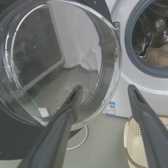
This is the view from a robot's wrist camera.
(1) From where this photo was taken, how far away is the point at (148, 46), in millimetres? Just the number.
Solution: 713
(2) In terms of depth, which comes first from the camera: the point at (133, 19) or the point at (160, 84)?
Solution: point at (133, 19)
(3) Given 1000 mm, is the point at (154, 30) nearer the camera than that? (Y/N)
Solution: Y.
